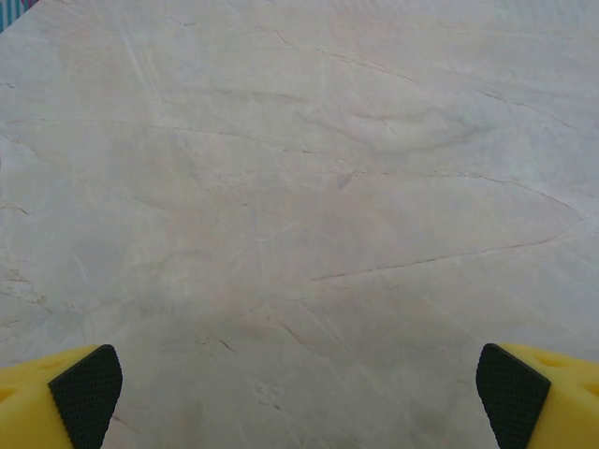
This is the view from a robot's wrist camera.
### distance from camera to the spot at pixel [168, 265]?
The depth is 150 mm.

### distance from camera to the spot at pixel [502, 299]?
The depth is 136 mm.

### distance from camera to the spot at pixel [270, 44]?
The depth is 238 mm.

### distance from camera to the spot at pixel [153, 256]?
The depth is 152 mm.

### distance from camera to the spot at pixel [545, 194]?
The depth is 162 mm.

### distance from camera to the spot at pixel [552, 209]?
The depth is 158 mm.

